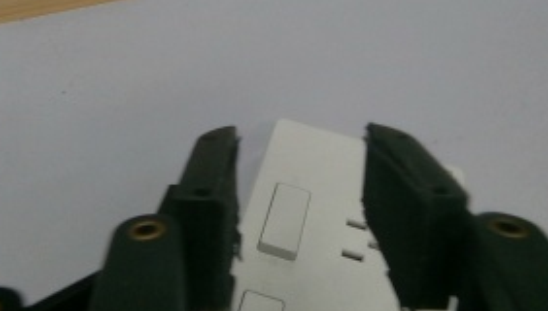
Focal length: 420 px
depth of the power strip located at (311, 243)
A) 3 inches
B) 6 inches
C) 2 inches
B)
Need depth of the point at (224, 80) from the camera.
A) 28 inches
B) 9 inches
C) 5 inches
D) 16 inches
B)
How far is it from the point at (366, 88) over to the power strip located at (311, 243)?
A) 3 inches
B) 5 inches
B)
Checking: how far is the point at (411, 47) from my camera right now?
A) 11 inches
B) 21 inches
A)
